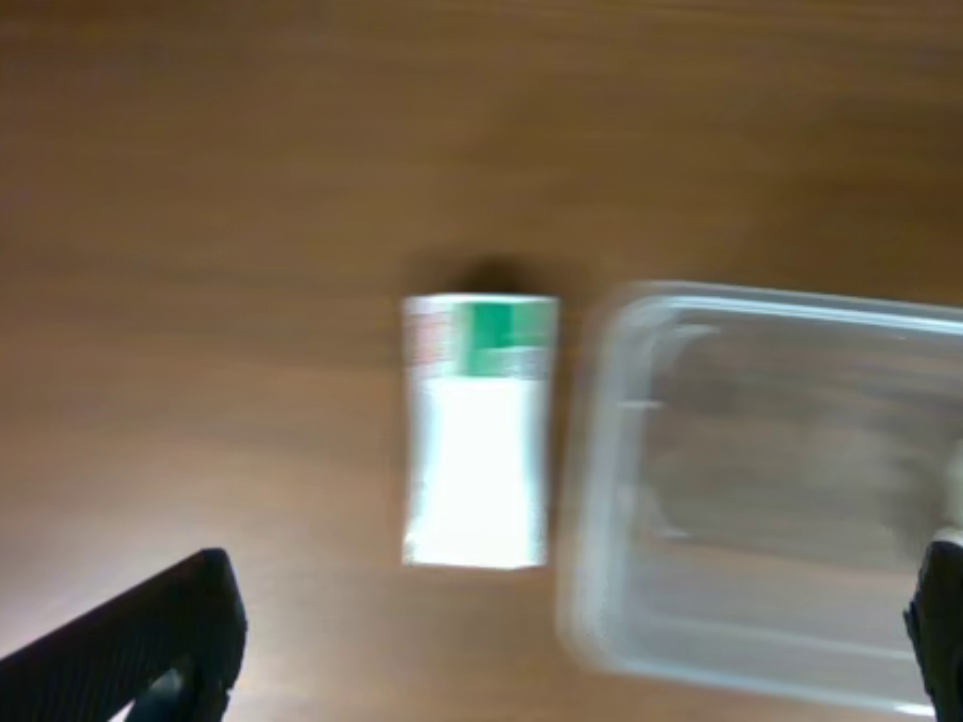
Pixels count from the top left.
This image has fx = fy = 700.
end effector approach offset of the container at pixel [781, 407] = 20.4 cm
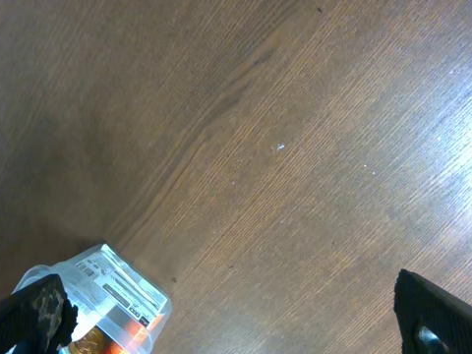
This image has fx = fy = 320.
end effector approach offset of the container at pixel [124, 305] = 15.0 cm
